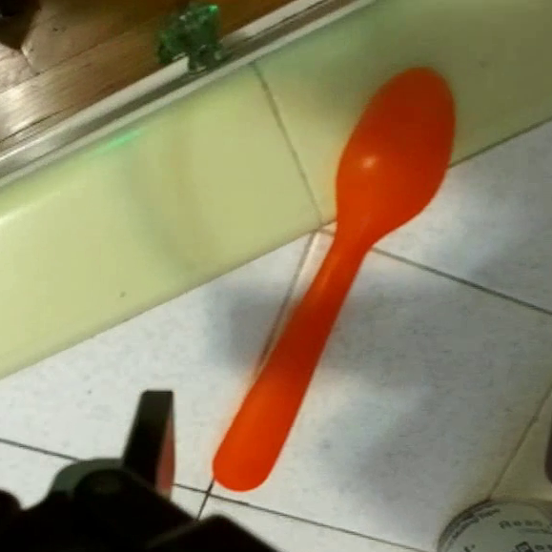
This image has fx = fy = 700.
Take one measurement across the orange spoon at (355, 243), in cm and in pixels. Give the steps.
True size ≈ 15.5 cm
Endpoints: (238, 490), (437, 73)
Size in the image = √((437 − 238)² + (490 − 73)²) = 462 px
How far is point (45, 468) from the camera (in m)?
0.254
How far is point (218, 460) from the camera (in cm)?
25.7
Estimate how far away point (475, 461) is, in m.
0.272
